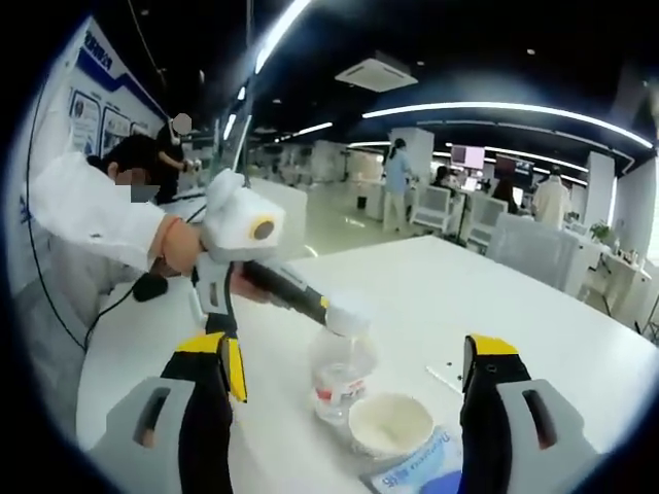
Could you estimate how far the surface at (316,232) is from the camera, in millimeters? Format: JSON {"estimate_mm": 3503}
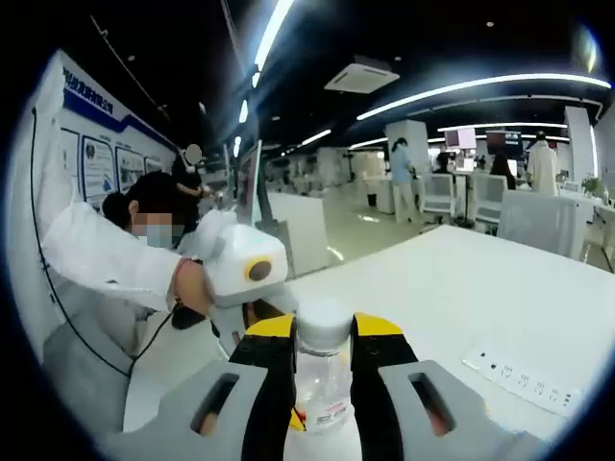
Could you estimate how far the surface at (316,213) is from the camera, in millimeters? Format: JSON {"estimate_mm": 2030}
